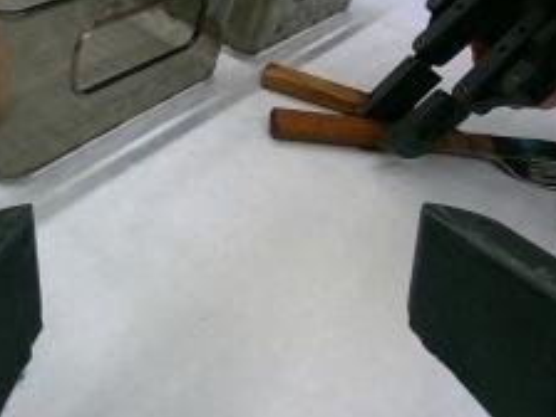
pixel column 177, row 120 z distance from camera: 27.2 centimeters
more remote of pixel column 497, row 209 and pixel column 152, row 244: pixel column 497, row 209
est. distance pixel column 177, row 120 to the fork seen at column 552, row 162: 22.2 centimeters
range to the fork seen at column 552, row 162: 34.5 centimeters
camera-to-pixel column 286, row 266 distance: 22.8 centimeters
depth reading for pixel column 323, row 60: 36.5 centimeters
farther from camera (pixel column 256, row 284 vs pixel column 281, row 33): pixel column 281, row 33
